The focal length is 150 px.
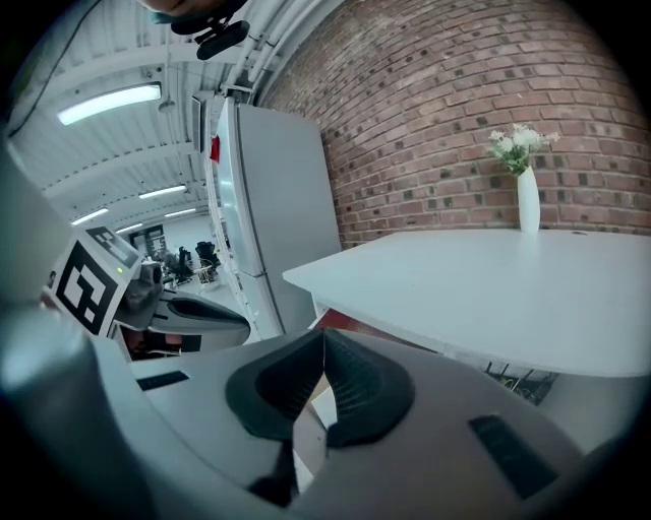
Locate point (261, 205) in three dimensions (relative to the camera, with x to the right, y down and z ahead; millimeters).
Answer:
(-284, -218, 628)

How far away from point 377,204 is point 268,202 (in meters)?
0.546

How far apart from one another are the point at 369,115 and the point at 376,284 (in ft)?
2.886

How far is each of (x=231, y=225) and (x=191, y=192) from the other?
195.61 inches

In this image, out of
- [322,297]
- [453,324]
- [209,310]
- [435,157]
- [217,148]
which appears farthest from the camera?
[217,148]

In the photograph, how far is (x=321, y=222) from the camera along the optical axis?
2.834 feet

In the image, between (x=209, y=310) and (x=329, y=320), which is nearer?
(x=209, y=310)

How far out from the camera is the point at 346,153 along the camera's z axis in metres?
0.810

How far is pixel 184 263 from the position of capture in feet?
12.959

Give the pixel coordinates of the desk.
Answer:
(489, 284)

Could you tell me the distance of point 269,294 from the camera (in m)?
0.669

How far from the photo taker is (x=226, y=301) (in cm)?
228.7

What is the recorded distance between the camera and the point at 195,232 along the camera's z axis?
4216 millimetres

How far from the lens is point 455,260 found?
9.71 inches

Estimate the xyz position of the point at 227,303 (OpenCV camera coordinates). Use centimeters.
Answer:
(-162.4, 78.3, 220.3)

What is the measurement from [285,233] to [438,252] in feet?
2.018

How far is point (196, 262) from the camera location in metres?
4.283

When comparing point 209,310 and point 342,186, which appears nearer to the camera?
point 209,310
